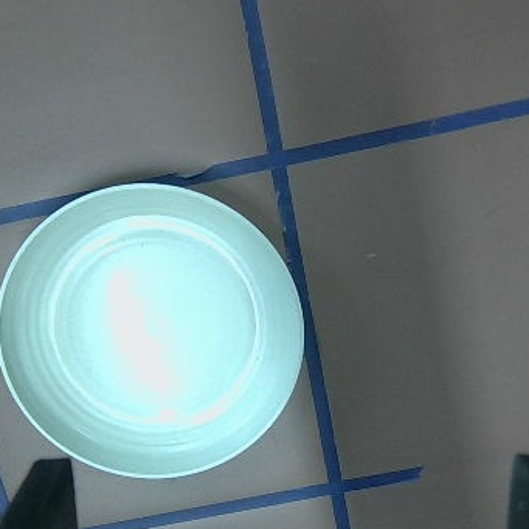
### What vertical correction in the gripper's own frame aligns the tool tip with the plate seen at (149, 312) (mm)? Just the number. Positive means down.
37

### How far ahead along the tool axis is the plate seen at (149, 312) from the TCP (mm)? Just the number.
317

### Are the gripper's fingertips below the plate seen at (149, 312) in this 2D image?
Yes

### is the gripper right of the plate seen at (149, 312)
Yes

